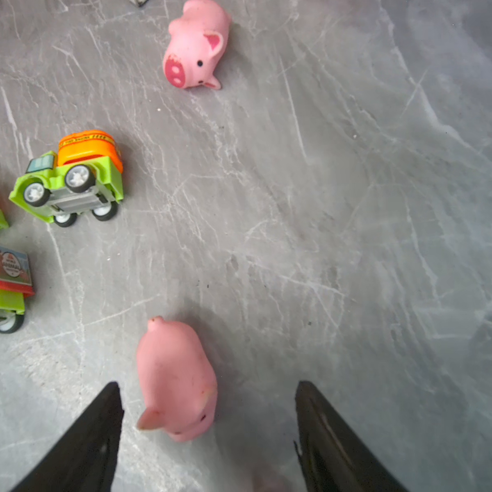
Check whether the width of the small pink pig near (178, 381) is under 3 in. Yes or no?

Yes.

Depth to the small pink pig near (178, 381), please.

11 cm.

